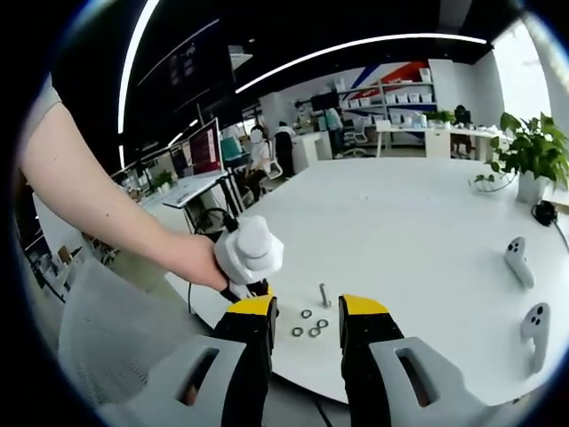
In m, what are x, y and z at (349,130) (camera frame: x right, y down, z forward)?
(1.314, -2.183, 4.467)

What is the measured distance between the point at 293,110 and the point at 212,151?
17.811 ft

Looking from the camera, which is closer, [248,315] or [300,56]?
[248,315]

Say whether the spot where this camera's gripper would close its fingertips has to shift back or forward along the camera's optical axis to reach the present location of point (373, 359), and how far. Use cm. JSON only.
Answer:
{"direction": "back", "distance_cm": 7.9}

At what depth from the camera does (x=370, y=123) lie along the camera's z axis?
460.7cm

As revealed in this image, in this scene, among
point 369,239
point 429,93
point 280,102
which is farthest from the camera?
point 280,102

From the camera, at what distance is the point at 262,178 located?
2673 mm

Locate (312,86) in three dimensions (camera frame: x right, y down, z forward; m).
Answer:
(0.400, -3.960, 4.896)

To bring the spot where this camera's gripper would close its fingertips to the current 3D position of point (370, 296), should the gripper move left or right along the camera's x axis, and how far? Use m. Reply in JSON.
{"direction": "right", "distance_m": 0.116}

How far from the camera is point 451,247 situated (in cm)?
32.3

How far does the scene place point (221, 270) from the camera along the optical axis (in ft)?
0.732

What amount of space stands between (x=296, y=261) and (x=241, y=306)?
35.7 centimetres

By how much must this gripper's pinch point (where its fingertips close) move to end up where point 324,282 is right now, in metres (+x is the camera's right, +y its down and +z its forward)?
(0.038, 0.083, 0.232)

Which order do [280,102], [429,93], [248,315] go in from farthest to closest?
[280,102]
[429,93]
[248,315]

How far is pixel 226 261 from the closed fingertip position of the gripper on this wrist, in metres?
0.124

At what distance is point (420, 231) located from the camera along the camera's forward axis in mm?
407

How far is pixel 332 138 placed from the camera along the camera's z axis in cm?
406.1

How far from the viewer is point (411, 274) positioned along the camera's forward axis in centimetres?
30.9

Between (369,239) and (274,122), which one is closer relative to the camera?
(369,239)

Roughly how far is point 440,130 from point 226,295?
122.78 inches

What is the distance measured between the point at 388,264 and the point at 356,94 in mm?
5710

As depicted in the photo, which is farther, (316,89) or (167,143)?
(316,89)

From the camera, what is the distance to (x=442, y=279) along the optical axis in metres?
0.266

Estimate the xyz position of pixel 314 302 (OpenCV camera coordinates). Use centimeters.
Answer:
(2.7, 16.4, 32.2)

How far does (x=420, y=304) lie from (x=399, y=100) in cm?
538.0

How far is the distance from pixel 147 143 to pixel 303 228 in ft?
19.483

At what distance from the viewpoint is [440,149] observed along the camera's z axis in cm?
211.5
